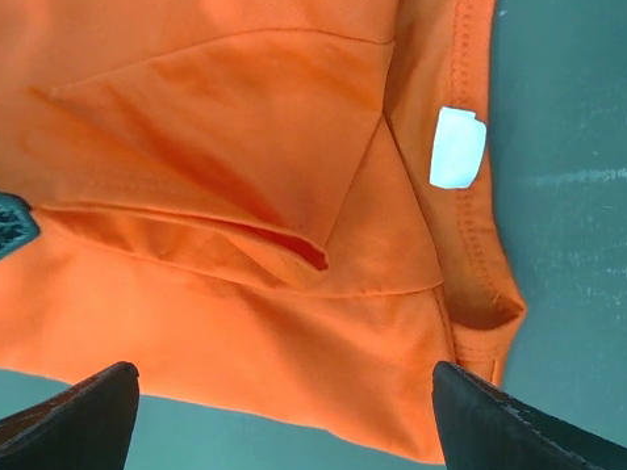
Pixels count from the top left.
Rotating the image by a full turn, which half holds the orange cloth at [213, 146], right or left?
left

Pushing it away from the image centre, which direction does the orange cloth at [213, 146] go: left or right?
left

